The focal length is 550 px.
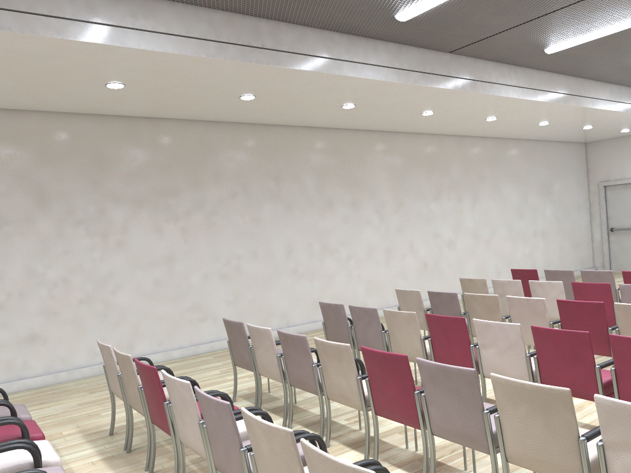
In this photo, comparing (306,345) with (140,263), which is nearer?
(306,345)

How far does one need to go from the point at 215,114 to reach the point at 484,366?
5.26m

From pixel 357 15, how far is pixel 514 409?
4.53 meters

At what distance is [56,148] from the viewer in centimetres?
713

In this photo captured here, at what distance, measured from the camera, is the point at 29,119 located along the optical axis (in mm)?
6954

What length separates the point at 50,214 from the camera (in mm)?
7059

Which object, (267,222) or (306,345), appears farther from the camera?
(267,222)

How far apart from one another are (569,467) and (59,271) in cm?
640

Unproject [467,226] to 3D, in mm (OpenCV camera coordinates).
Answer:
(3284, -231, 11816)

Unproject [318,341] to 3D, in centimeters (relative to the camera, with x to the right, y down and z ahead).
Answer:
(2, 80, 419)

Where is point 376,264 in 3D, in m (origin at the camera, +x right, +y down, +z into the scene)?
(1.14, 0.52, 10.27)

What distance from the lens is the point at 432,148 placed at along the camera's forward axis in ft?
36.9

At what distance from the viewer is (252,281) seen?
8.74 metres

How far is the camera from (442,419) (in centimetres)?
331

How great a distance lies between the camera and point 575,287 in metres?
6.37

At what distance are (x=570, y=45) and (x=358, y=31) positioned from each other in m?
3.13

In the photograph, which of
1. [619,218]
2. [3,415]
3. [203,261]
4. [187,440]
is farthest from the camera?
[619,218]

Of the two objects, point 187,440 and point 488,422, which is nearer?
point 488,422

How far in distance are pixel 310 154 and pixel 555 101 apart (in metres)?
4.13

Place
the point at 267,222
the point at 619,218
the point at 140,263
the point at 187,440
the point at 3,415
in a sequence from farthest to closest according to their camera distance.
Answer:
the point at 619,218 → the point at 267,222 → the point at 140,263 → the point at 3,415 → the point at 187,440

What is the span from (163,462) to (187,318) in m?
3.92

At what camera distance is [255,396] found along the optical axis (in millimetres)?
5298

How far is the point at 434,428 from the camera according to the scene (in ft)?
11.2
